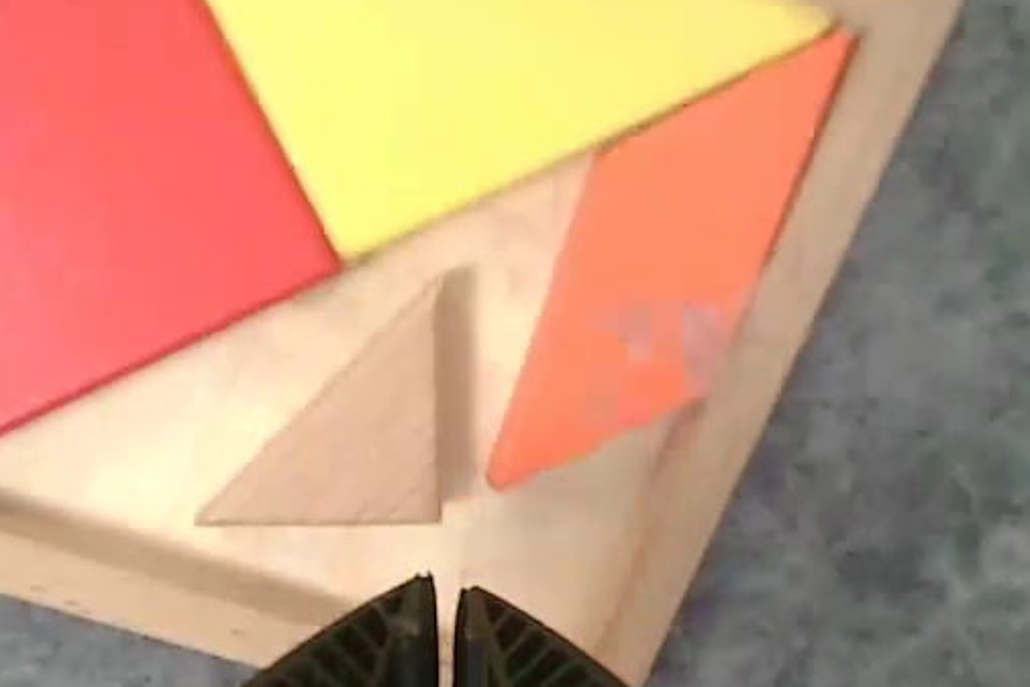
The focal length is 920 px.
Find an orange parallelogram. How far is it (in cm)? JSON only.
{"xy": [661, 259], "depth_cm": 12.5}
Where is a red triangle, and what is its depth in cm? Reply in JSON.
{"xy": [103, 200], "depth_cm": 11.6}
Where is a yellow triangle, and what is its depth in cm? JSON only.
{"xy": [470, 78], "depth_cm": 11.5}
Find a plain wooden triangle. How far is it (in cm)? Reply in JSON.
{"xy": [355, 433], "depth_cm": 13.0}
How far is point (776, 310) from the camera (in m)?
0.13
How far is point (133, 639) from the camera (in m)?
0.14
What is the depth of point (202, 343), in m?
0.13
